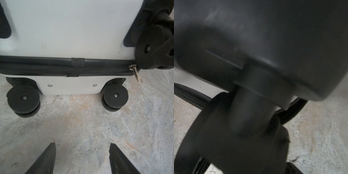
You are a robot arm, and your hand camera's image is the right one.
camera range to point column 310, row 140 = 255 mm
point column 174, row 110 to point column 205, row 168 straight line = 202 mm
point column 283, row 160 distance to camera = 75 mm
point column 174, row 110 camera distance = 244 mm
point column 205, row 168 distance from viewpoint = 83 mm
